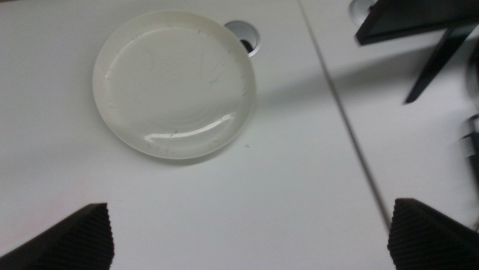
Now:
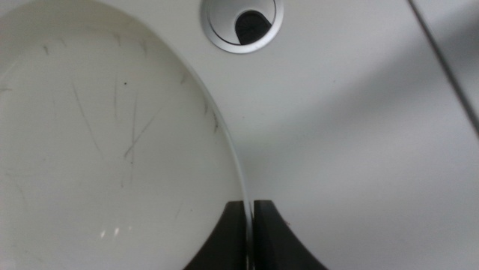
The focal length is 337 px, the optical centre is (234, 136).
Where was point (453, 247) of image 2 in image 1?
[318, 173]
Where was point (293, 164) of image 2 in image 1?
[246, 118]
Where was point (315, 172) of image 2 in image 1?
[256, 124]
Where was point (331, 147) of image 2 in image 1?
[267, 113]
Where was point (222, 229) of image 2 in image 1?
on the gripper
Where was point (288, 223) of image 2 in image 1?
[238, 147]
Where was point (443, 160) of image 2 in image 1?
[318, 130]
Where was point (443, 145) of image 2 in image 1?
[319, 123]
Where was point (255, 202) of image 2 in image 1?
on the gripper
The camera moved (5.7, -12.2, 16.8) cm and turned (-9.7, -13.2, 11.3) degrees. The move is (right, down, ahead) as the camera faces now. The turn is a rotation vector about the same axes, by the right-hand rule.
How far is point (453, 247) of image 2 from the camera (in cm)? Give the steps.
Same point in image 1: (318, 173)
Lens distortion: small
With the camera's turn undone = (318, 173) rotated by (9.7, 13.2, -11.3) degrees = (407, 90)
Shift in y = 90 - 247 = -157 px
Pixels from centre = 90 - 136 = -46 px
Depth = (focal length × move down - pixels from centre × move ahead) / shift = (337 × (-12.2) - (-46) × 16.8) / (-157) = (-4111.4 - (-772.8)) / (-157) = -3338.6 / (-157) = 21.3 cm
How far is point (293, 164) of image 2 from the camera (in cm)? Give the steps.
Same point in image 1: (246, 118)
Lens distortion: small
With the camera's turn undone = (246, 118) rotated by (9.7, 13.2, -11.3) degrees = (317, 48)
Shift in y = 48 - 164 = -116 px
Pixels from centre = 48 - 136 = -88 px
Depth = (focal length × move down - pixels from centre × move ahead) / shift = (337 × (-12.2) - (-88) × 16.8) / (-116) = (-4111.4 - (-1478.4)) / (-116) = -2633 / (-116) = 22.7 cm
